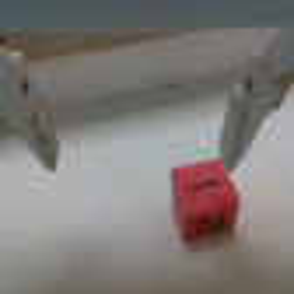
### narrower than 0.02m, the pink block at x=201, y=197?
No

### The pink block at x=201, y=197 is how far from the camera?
About 8.5in

